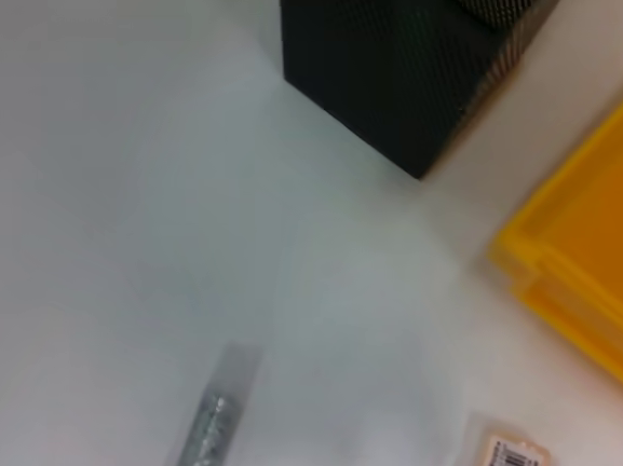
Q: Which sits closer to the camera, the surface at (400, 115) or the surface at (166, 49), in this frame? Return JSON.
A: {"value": "surface at (400, 115)"}
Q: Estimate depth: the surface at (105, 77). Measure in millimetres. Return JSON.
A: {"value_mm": 267}
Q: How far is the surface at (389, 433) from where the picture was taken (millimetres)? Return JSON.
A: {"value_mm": 232}
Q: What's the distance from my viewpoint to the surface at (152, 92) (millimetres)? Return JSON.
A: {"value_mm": 266}
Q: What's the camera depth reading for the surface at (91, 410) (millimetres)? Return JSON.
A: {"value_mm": 233}
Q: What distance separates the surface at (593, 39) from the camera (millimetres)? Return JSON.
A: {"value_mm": 273}
